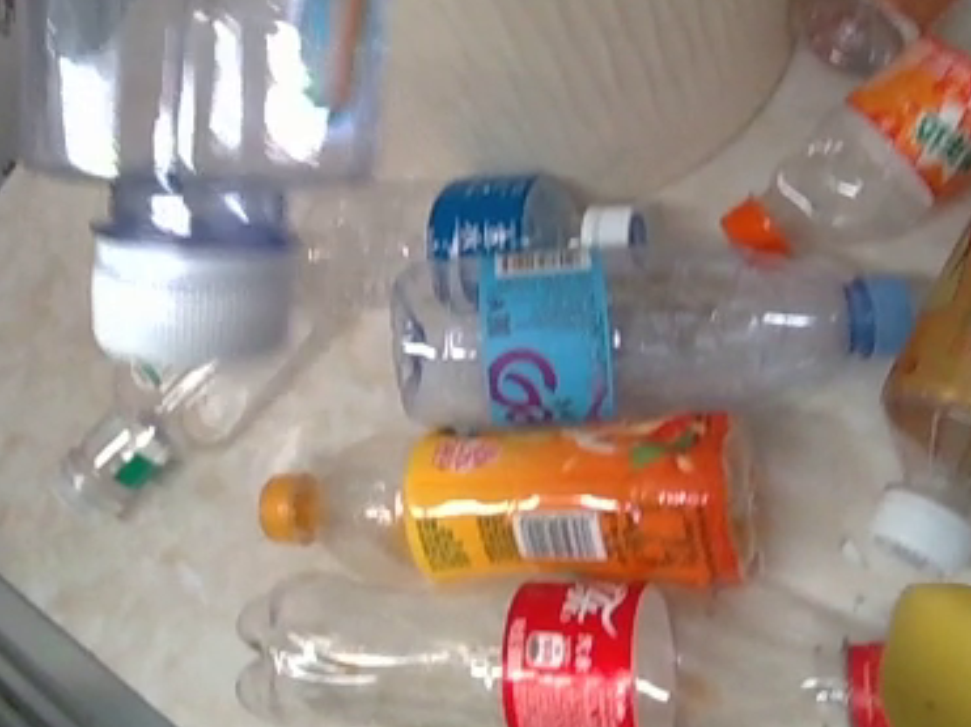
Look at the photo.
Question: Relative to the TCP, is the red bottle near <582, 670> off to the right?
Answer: Yes.

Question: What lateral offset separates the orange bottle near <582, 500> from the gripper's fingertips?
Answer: Seen from the wrist camera, the orange bottle near <582, 500> is offset from the fingertips by 3.0in right.

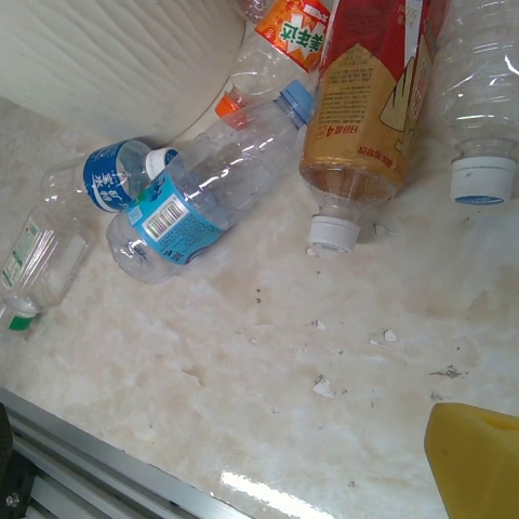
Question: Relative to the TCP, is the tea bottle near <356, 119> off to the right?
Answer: Yes.

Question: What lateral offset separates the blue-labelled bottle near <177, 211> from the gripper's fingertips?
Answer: Seen from the wrist camera, the blue-labelled bottle near <177, 211> is offset from the fingertips by 1.1in left.

